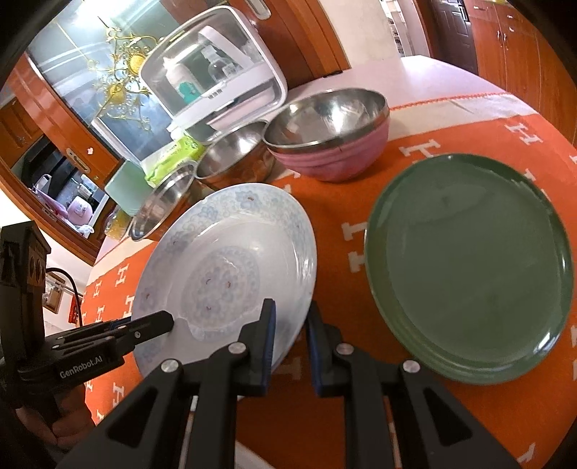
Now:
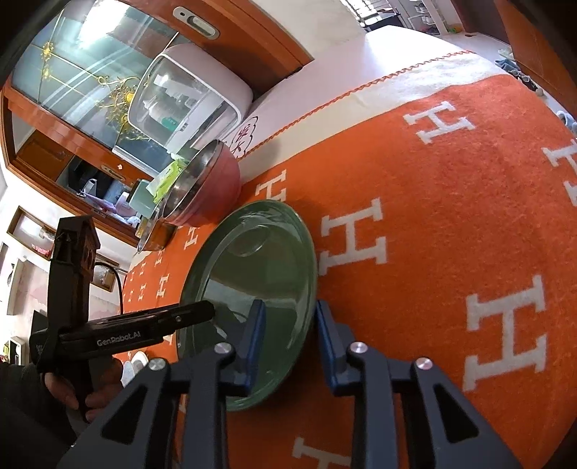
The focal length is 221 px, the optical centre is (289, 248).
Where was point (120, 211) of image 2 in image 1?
[71, 217]
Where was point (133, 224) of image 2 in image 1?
[85, 234]
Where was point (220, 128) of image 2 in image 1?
[253, 108]
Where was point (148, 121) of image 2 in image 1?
[163, 83]
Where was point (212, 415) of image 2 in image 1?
on the gripper
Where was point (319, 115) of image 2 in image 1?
[428, 107]
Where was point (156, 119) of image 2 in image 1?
[173, 83]
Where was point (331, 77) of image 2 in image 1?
[404, 83]
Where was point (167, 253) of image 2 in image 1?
hidden
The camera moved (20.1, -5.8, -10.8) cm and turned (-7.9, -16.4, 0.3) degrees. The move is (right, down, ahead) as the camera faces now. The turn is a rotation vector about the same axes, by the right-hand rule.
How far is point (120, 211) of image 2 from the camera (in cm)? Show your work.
Same point in image 1: (71, 217)
Lens distortion: too large to triangulate
Estimated depth ≈ 134.5 cm
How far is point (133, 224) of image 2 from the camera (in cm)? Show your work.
Same point in image 1: (85, 234)
Lens distortion: too large to triangulate
Estimated depth ≈ 137.0 cm
